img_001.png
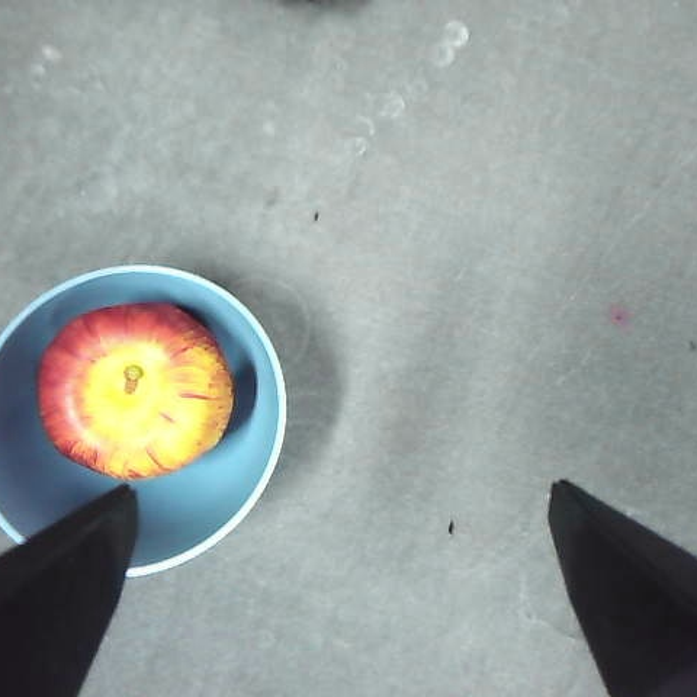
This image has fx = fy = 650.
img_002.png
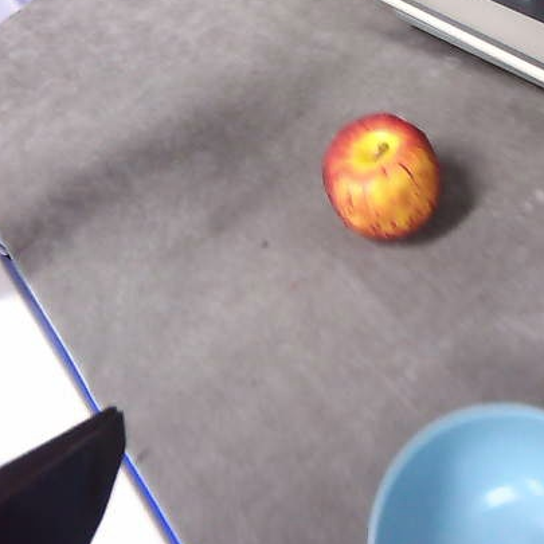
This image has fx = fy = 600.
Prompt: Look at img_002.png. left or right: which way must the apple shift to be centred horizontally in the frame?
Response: left

